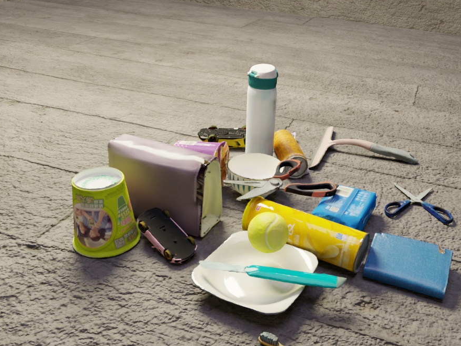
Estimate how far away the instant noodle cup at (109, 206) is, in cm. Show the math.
Opposite edges: (105, 167), (105, 257)
True size parallel to the image plane: about 15.1 cm
Size in the image = 257 - 167 = 90 px
Focal length: about 480 px
Distance from the camera = focal length * true size / size in the image = 480 * 15.1 / 90 = 80.5 cm
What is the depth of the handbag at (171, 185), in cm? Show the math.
Opposite edges: (108, 164), (222, 196)
True size parallel to the image plane: about 21.5 cm
Size in the image = sqrt((222 - 108)^2 + (196 - 164)^2) = 118 px
Distance from the camera = focal length * true size / size in the image = 480 * 21.5 / 118 = 87.5 cm
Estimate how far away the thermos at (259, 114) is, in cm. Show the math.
Opposite edges: (263, 63), (258, 153)
True size parallel to the image plane: about 20.0 cm
Size in the image = sqrt((263 - 258)^2 + (153 - 63)^2) = 90 px
Distance from the camera = focal length * true size / size in the image = 480 * 20.0 / 90 = 106.7 cm
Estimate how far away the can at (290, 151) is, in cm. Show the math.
Opposite edges: (276, 130), (302, 176)
True size parallel to the image plane: about 12.0 cm
Size in the image = sqrt((302 - 276)^2 + (176 - 130)^2) = 53 px
Distance from the camera = focal length * true size / size in the image = 480 * 12.0 / 53 = 108.7 cm
